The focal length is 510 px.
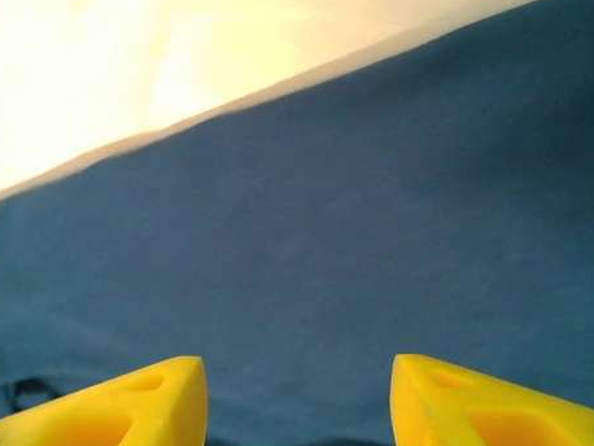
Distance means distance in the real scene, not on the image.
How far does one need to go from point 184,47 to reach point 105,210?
8.8 cm

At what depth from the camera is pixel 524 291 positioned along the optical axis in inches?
4.94

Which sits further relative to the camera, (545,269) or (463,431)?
(545,269)

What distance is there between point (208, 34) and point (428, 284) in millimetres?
94

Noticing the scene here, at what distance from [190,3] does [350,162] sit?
0.07 m

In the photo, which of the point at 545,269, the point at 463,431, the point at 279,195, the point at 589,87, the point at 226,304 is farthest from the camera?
the point at 226,304

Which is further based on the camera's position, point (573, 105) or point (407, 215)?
point (407, 215)

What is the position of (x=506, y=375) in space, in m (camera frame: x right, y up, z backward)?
(0.056, -0.040, -0.138)

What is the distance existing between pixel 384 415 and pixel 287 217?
0.07 meters

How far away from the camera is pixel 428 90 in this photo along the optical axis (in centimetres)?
11.7

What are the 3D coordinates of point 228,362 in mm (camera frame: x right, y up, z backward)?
(-27, -55, -207)

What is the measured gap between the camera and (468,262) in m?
0.13

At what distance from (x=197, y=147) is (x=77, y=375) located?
174 millimetres

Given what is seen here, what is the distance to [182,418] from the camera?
7.8 cm

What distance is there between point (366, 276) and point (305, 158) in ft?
0.13

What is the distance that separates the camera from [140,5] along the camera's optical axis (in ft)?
0.51

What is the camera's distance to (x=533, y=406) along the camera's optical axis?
0.07 meters

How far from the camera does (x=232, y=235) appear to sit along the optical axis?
174 millimetres

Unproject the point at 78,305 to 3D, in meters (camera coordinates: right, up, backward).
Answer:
(-0.105, -0.039, -0.244)

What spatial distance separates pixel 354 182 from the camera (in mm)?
139

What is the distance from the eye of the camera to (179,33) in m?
0.15

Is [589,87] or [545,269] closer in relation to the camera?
[589,87]

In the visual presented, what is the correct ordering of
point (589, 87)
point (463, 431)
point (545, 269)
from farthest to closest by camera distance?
point (545, 269) > point (589, 87) > point (463, 431)
